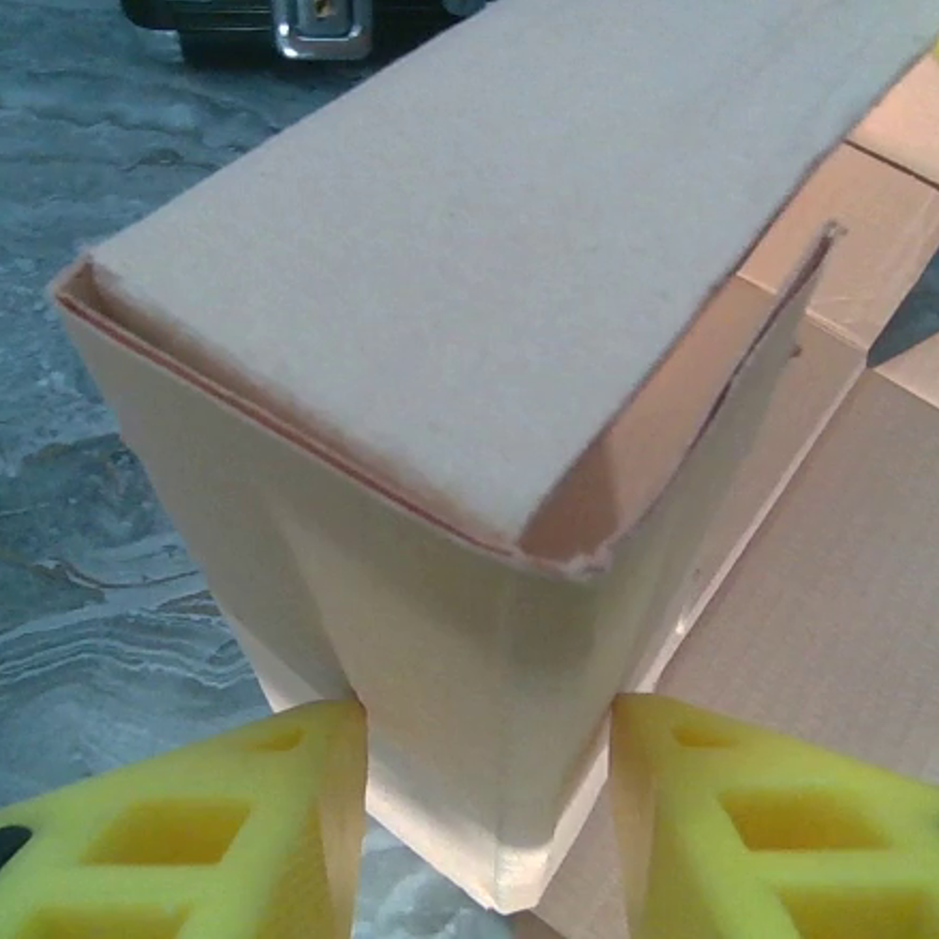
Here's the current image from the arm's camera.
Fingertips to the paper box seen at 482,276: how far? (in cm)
5.7
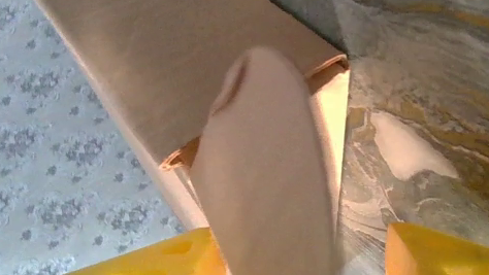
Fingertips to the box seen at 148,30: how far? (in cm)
6.1
